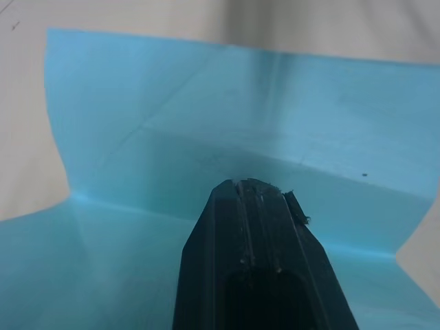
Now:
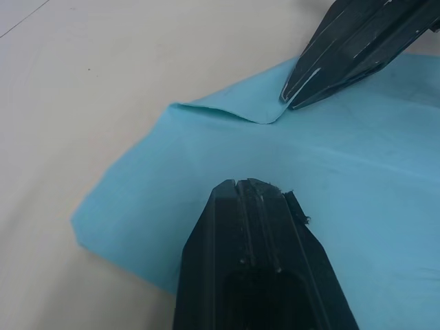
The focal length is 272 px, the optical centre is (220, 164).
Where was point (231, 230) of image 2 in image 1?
on the gripper
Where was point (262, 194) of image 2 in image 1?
on the gripper
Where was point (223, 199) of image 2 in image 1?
on the gripper
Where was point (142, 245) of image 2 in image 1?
out of view
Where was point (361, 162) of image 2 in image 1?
hidden
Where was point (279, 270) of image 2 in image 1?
on the gripper
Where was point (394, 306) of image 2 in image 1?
out of view
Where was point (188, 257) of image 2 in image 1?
on the gripper
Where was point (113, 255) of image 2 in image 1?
out of view
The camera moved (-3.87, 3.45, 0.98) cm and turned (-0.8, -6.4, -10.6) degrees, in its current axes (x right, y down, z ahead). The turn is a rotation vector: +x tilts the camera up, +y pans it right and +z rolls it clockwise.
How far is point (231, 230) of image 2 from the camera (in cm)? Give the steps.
In image 1: it moves with the camera, so can't triangulate
Depth by eye ~ 6.2 cm
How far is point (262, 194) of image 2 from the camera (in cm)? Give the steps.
In image 1: it moves with the camera, so can't triangulate
Depth by eye ~ 7.2 cm
